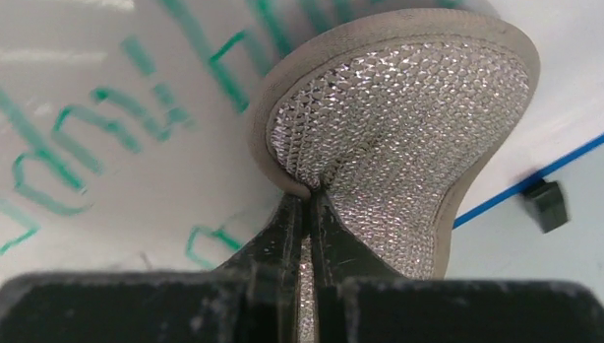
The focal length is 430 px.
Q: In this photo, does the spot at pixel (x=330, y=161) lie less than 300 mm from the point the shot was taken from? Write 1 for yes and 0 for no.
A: 1
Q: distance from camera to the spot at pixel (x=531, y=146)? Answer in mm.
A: 178 mm
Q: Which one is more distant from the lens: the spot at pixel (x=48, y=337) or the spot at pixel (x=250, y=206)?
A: the spot at pixel (x=250, y=206)
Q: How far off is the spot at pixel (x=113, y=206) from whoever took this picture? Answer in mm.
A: 166 mm
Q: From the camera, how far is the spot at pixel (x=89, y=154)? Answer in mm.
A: 148 mm
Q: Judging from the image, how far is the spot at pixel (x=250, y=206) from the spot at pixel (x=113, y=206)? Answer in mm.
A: 54 mm
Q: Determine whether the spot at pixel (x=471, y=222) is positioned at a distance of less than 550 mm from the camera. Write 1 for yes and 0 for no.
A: 1
